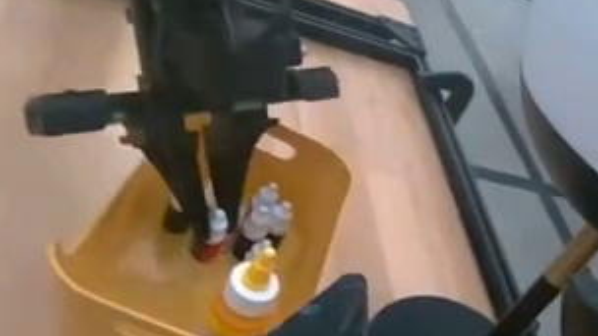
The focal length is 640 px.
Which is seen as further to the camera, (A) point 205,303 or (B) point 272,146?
(B) point 272,146

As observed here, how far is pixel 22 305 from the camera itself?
0.401 metres

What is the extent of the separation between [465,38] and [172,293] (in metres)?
3.004

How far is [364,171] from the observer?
61.7cm

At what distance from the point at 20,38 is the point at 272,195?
0.270 metres

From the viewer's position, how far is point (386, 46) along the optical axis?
2.618 feet

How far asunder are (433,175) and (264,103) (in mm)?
324

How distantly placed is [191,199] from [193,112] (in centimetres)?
5.3

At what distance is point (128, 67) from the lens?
0.605m

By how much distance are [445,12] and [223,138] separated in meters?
3.181

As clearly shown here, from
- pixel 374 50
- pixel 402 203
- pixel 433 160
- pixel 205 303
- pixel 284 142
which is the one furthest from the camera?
pixel 374 50

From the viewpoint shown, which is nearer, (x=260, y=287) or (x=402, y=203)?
(x=260, y=287)

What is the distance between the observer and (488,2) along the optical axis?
374.5 centimetres

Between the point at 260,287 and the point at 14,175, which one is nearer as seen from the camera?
the point at 260,287

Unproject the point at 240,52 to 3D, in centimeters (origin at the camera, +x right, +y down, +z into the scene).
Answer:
(-2.8, -5.9, 33.9)

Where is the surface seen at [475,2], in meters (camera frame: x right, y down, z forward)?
(1.029, -0.962, 3.650)

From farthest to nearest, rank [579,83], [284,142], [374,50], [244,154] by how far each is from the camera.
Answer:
[374,50], [284,142], [244,154], [579,83]

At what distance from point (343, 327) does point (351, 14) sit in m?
0.765

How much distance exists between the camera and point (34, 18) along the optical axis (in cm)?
61.2

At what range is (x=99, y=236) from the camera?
1.333 feet

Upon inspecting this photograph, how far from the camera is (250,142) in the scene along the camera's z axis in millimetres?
406

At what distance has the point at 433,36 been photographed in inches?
121.01

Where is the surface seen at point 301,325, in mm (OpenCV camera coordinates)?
(1, 20, 81)
